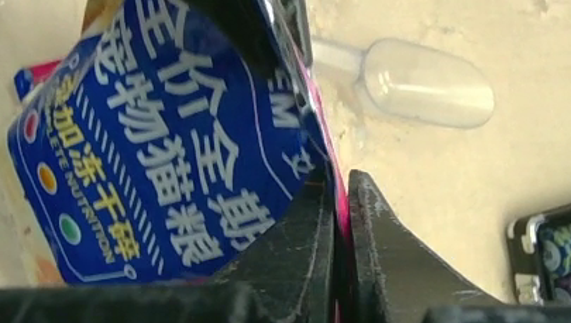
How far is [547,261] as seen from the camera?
50.9 cm

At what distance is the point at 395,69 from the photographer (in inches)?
18.63

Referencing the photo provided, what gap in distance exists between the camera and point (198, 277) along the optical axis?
0.656 feet

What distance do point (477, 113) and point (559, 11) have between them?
0.198 metres

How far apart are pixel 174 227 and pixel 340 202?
0.085 m

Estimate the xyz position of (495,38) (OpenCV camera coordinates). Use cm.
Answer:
(19.5, -11.3, 54.3)

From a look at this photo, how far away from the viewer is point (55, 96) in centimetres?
22.2

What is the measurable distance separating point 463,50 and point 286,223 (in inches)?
18.05

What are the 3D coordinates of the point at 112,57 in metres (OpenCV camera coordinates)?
(-0.052, -0.032, 0.190)

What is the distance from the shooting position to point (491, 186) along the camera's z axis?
0.528m

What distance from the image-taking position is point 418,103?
48.7 cm

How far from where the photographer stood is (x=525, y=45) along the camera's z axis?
55.7cm

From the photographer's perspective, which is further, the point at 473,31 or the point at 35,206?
the point at 473,31

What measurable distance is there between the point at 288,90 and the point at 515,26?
0.474 m

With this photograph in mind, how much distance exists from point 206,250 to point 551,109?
473 mm

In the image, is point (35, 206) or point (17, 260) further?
point (17, 260)

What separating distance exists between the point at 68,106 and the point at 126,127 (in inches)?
1.21

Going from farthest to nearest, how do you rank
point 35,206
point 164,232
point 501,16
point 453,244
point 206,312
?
1. point 501,16
2. point 453,244
3. point 35,206
4. point 164,232
5. point 206,312

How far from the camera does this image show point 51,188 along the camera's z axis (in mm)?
238

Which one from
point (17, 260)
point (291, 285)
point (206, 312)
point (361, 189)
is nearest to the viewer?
point (206, 312)

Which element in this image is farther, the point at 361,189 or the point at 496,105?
the point at 496,105

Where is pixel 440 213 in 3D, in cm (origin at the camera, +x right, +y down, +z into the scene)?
(12.9, 4.3, 50.3)

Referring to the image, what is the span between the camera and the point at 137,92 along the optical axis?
7.38 inches
